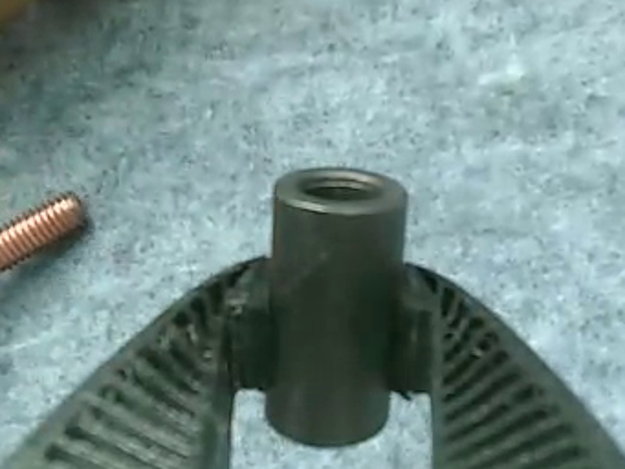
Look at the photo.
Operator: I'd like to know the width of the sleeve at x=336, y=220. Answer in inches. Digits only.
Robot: 0.7
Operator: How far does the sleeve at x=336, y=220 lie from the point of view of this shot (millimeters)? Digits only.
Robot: 107
